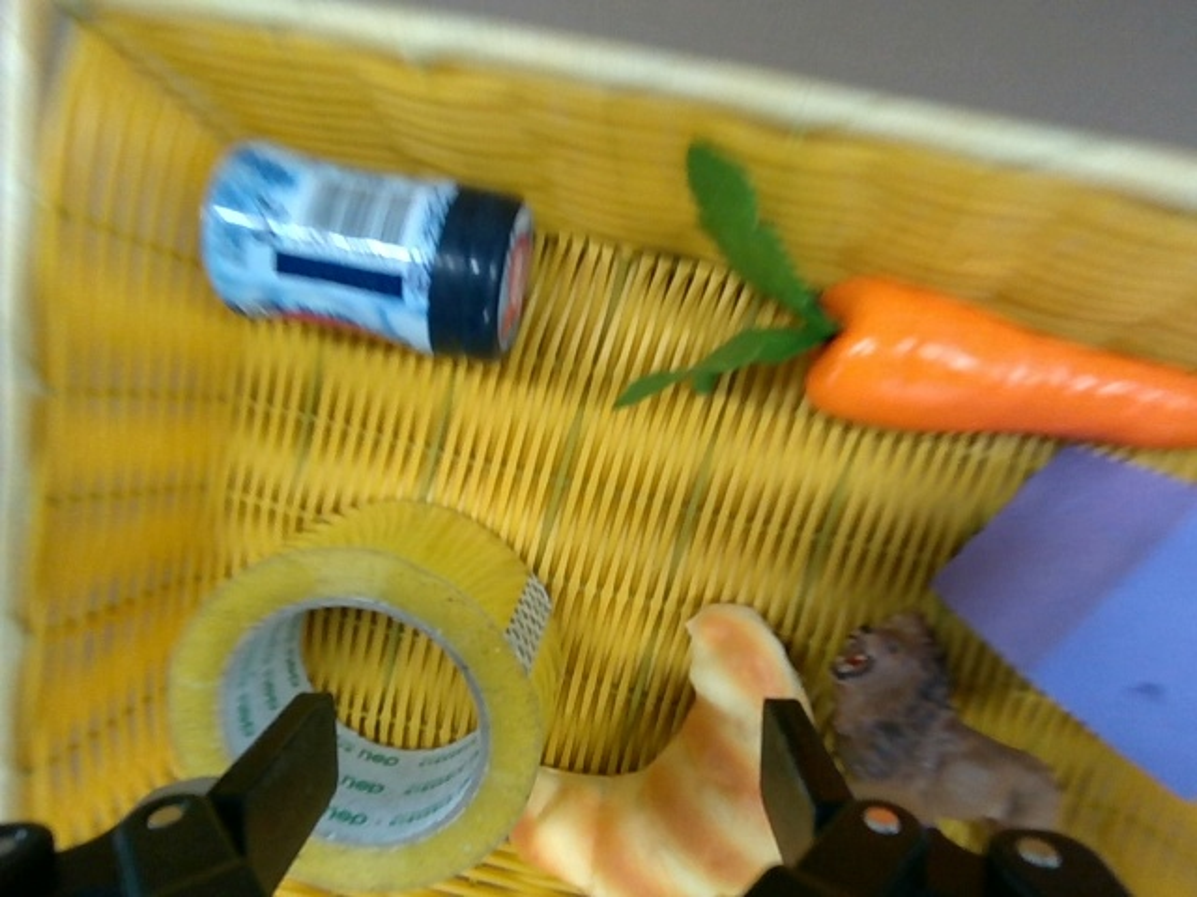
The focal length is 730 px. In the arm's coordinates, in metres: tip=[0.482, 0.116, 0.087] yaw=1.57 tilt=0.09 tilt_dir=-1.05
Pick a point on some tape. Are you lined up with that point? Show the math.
Tape: pixel (358, 694)
Spot straight below the gripper: (586, 590)
Error right in the picture ≈ -0.084 m
Error up in the picture ≈ -0.042 m
Picture right, in the arm's axes = (cos(yaw), sin(yaw)) = (cos(1.57), sin(1.57)) = (0.001, 1.000)
Picture up, in the arm's axes = (-sin(yaw), cos(yaw)) = (-1.000, 0.001)
Move = error right × picture right + error up × picture up = -0.084 × (0.001, 1.000) + (-0.042) × (-1.000, 0.001) = (0.042, -0.084) m
New position = tip + move = (0.482, 0.116) + (0.042, -0.084) = (0.524, 0.032) m
Length of the move = √(0.042² + (-0.084)²) = 0.094 m
Lined up (within 0.02 m)? 0.094 ≥ 0.02, so no
